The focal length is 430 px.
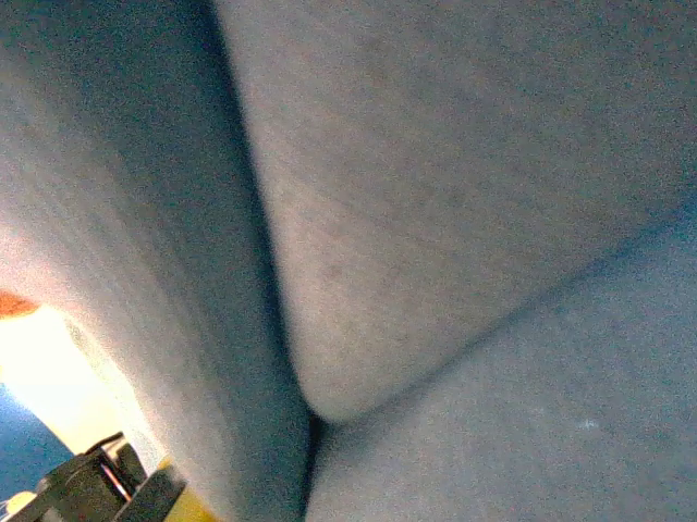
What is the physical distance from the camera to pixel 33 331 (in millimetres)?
604

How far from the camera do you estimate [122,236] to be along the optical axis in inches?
2.04

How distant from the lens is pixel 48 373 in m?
0.631

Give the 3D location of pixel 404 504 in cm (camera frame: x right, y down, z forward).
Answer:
(0.7, 2.8, 4.9)

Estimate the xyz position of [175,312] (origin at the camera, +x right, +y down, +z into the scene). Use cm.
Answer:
(-2.2, 0.7, 5.6)

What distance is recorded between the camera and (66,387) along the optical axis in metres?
0.656

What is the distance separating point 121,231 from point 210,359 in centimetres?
2.1

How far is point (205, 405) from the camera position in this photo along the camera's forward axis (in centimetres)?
6.2

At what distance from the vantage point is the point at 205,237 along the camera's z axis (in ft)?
0.178

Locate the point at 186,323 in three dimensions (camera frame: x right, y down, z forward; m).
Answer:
(-0.021, 0.008, 0.056)

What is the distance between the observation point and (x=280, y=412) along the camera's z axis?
0.220ft

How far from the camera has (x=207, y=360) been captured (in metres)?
0.059

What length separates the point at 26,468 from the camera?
63.0 cm
